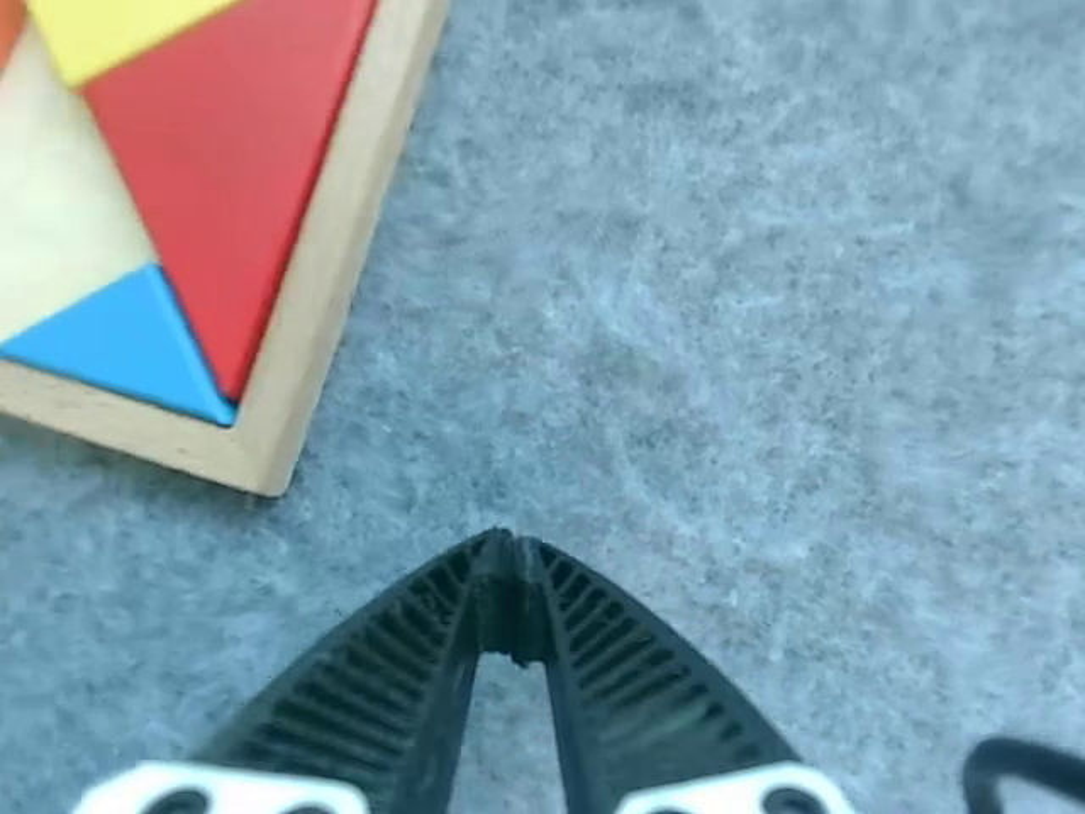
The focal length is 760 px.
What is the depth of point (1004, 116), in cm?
14.2
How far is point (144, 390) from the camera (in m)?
0.134
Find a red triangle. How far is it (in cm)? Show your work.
Pixel: (216, 119)
Edge pixels: (102, 131), (308, 200)
Size in the image = √((308 - 102)² + (200 - 131)²) = 217 px
True size ≈ 4.1 cm
Distance = focal length × true size / size in the image = 760 × 4.1 / 217 = 14.4 cm
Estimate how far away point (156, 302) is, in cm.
13.7
